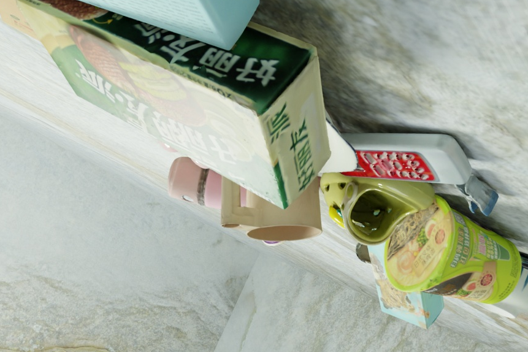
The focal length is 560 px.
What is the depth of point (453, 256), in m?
0.58
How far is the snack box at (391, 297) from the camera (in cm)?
75.4
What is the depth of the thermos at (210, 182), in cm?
75.5
